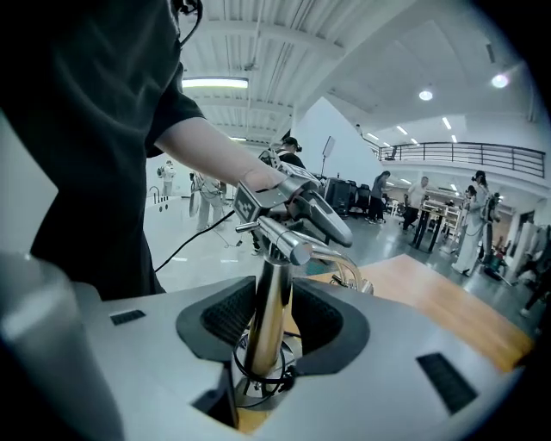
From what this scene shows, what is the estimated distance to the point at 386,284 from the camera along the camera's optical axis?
1.155ft

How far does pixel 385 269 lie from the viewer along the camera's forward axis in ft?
1.462

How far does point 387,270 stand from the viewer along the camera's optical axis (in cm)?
43.1

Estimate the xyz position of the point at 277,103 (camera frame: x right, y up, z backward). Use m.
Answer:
(0.059, 2.579, -2.355)

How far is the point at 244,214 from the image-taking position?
0.597 feet

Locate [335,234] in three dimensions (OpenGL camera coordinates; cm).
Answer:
(7.8, -2.0, -15.8)

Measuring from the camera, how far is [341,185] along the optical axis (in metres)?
3.116

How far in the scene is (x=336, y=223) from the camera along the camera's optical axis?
16.3 cm

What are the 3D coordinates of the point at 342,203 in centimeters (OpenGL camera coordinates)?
(180.7, 40.9, -326.3)

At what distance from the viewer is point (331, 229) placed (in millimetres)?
162

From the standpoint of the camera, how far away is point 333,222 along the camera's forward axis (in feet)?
0.537

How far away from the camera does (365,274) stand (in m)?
0.419
